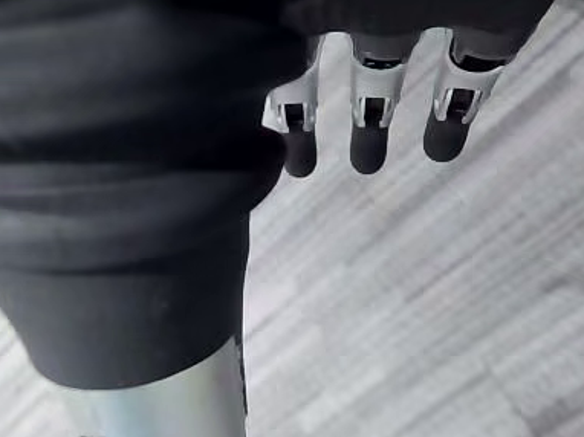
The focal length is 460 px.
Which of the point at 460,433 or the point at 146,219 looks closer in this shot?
the point at 146,219

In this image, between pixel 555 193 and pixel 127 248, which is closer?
pixel 127 248

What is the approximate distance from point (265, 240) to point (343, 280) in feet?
0.773

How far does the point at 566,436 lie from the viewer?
507 mm

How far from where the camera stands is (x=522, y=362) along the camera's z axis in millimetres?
566

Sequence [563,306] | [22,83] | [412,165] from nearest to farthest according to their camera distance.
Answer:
[22,83], [563,306], [412,165]

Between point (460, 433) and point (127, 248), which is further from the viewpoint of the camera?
point (460, 433)

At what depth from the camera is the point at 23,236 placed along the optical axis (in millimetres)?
47

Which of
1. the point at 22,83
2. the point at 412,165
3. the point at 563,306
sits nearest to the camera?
the point at 22,83

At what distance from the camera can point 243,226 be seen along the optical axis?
0.066 meters

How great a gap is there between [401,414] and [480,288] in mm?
212

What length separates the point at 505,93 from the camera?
762mm

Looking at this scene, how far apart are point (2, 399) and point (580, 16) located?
64.48 inches

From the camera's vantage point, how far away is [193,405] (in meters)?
0.063

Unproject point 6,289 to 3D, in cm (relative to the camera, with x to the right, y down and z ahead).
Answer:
(-3.2, 0.8, 5.4)

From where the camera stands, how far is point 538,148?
26.81 inches

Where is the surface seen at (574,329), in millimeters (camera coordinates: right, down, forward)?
(349, 137, 548)

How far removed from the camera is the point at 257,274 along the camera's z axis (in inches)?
36.70

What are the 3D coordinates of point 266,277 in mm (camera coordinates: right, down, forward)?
(-49, 117, 911)

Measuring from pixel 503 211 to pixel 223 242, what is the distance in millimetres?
691

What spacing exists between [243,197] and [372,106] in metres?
0.114

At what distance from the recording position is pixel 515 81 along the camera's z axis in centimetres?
76.0

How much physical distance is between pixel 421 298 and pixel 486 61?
0.618 metres
